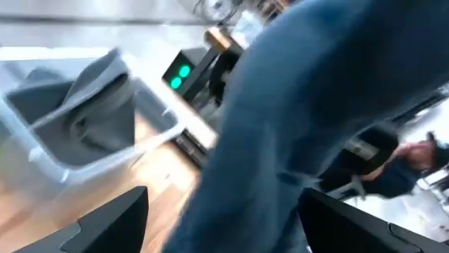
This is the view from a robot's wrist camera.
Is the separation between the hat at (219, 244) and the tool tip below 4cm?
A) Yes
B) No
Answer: A
